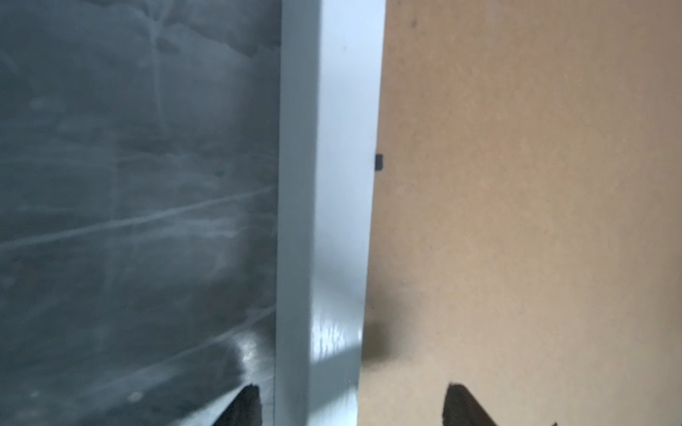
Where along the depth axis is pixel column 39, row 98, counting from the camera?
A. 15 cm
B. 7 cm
B. 7 cm
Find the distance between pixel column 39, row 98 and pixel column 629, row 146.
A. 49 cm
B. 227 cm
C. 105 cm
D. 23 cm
D. 23 cm
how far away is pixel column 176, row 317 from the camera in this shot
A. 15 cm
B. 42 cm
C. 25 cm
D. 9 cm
D. 9 cm
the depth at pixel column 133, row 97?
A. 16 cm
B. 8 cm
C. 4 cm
B. 8 cm
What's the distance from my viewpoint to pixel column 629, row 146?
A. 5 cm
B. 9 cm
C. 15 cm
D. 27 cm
C. 15 cm
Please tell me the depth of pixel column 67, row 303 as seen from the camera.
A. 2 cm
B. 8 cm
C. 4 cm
B. 8 cm
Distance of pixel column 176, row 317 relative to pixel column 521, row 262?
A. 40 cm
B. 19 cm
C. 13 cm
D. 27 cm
C. 13 cm
